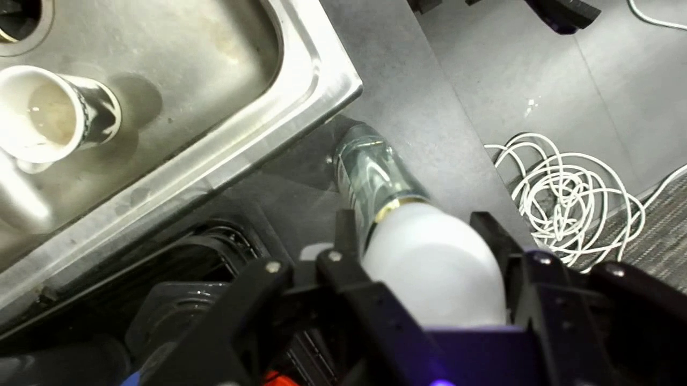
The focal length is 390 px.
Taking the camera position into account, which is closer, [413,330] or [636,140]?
[413,330]

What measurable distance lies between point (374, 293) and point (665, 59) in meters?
1.57

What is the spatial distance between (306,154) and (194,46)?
19.8 cm

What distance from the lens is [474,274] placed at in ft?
0.41

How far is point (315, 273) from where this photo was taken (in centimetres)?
12.2

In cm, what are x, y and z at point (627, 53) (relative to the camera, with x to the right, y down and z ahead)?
(87.4, -43.1, 121.3)

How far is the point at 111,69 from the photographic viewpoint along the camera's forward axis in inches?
16.62

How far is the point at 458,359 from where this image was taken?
8.4cm

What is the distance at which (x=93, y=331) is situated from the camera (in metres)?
0.32

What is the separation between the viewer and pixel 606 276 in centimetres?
11.3

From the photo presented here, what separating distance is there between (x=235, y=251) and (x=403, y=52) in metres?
0.21

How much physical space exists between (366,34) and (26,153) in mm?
326

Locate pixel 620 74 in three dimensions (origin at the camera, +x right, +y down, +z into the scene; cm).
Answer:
(86.4, -37.2, 123.0)

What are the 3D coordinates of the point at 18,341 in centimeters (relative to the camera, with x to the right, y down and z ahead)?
(-25.7, 11.8, 31.1)

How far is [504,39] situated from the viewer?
117.4cm

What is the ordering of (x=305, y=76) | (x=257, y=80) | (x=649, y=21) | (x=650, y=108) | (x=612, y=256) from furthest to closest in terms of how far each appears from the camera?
(x=612, y=256)
(x=650, y=108)
(x=649, y=21)
(x=257, y=80)
(x=305, y=76)

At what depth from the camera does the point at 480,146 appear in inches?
13.47

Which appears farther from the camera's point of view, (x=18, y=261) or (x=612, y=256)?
(x=612, y=256)

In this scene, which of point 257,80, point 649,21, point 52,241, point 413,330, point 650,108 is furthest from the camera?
point 650,108

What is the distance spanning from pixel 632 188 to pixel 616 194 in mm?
61

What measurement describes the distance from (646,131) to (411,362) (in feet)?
5.18

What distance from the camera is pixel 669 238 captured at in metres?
1.40

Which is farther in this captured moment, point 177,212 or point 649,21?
point 649,21
